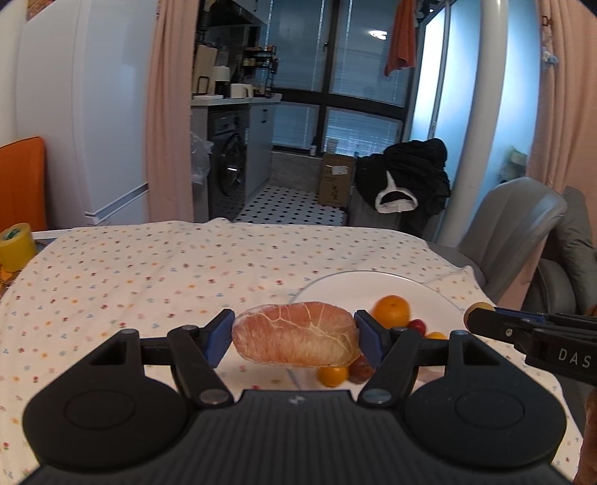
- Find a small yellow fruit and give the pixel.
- x=333, y=375
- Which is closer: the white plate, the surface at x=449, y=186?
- The white plate.
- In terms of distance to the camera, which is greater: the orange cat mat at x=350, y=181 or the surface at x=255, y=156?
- Orange cat mat not found.
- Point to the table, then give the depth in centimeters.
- x=149, y=269, 33 cm
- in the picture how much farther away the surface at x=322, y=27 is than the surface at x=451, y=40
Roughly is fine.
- 84 cm.
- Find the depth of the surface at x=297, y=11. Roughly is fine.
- 201 cm.
